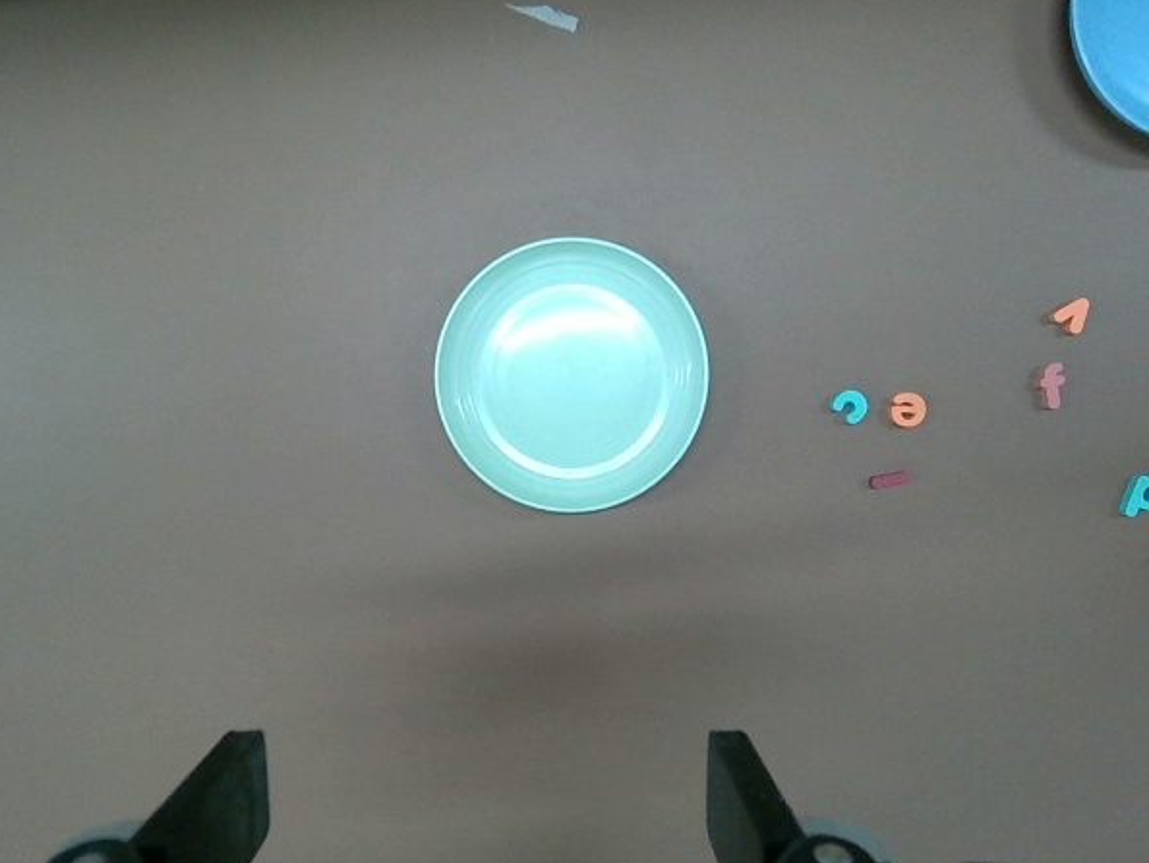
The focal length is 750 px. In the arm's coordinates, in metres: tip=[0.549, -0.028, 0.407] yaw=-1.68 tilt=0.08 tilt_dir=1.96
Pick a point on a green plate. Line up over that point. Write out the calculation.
Green plate: at (571, 357)
Going straight down, the gripper lands at: (560, 478)
Gap right in the image ≈ 0.009 m
Gap up in the image ≈ 0.090 m
Image right, in the arm's axes = (cos(yaw), sin(yaw)) = (cos(-1.68), sin(-1.68)) = (-0.109, -0.994)
Image up, in the arm's axes = (-sin(yaw), cos(yaw)) = (0.994, -0.109)
Move = gap right × image right + gap up × image up = 0.009 × (-0.109, -0.994) + 0.090 × (0.994, -0.109) = (0.088, -0.019) m
Goal = tip + move = (0.549, -0.028) + (0.088, -0.019) = (0.637, -0.047) m
Length of the move = √(0.088² + (-0.019)²) = 0.090 m
Already lined up (within 0.02 m)? 0.090 ≥ 0.02, so no
